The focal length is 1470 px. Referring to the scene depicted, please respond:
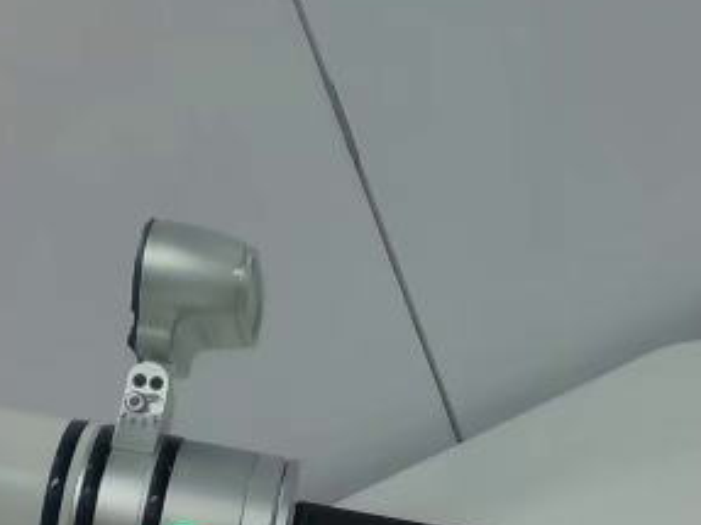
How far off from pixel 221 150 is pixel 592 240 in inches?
9.80

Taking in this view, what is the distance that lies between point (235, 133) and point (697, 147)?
30.4 cm

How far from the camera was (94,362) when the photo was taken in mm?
868

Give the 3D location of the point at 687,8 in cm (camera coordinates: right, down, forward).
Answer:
(21.2, -16.0, 94.1)

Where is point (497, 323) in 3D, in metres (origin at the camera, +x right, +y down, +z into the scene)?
(0.093, 0.039, 0.938)

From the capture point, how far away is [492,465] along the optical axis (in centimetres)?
84.6

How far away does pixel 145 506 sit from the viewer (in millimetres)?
514

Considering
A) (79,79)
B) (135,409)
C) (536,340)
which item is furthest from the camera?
(536,340)

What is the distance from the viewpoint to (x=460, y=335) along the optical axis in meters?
0.932

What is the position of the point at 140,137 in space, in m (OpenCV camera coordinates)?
(-0.121, -0.072, 0.855)

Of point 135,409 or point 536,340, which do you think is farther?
point 536,340

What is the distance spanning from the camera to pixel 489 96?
913 millimetres

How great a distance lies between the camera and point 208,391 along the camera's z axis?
890 mm

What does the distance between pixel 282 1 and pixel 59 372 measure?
0.253 meters

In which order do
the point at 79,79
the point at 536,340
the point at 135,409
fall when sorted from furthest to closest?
the point at 536,340, the point at 79,79, the point at 135,409

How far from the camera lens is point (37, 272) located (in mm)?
851

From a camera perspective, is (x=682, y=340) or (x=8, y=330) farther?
(x=682, y=340)

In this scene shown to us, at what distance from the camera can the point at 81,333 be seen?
2.832ft

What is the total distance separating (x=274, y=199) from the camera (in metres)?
0.884

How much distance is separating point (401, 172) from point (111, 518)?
434mm

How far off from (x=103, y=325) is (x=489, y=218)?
0.814 feet

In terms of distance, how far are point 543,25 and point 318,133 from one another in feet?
0.513
